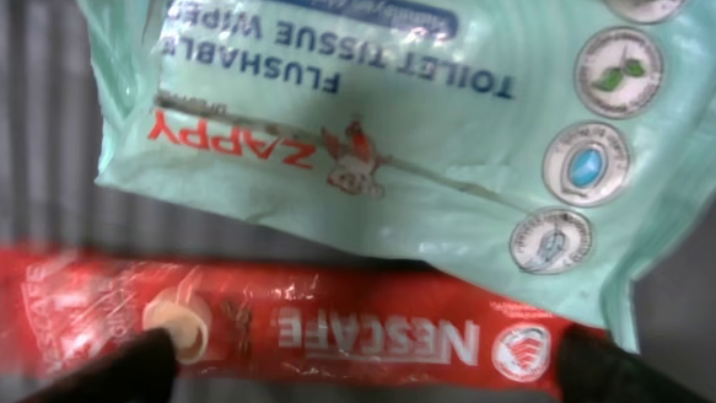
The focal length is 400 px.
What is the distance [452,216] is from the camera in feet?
0.246

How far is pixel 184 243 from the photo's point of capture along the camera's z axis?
0.111 m

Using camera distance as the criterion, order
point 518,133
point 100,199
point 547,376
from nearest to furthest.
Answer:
point 518,133 < point 547,376 < point 100,199

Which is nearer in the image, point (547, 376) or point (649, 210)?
point (649, 210)

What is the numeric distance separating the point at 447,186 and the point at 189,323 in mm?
71

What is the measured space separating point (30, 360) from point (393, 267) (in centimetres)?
9.9

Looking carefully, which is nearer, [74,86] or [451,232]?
[451,232]

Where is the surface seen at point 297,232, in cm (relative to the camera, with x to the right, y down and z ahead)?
(-1.3, 0.7, 8.6)

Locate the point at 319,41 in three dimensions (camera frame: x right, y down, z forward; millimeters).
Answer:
(-6, -27, 69)

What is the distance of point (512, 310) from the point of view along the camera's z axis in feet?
0.293

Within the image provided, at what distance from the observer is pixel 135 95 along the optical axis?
8.0 cm

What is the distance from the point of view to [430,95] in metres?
0.069

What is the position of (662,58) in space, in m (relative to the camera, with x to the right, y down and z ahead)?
(0.050, -0.024, 0.064)

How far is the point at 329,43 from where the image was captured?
69 millimetres

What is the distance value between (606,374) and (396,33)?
73mm

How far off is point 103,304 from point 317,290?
55 millimetres

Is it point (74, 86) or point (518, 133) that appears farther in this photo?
point (74, 86)

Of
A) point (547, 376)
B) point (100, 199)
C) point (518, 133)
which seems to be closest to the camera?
point (518, 133)

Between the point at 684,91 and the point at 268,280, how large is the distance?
0.304 ft

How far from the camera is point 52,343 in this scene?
103mm

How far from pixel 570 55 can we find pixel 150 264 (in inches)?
4.16

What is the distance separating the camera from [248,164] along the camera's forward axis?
0.263ft

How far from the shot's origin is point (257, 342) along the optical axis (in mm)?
98
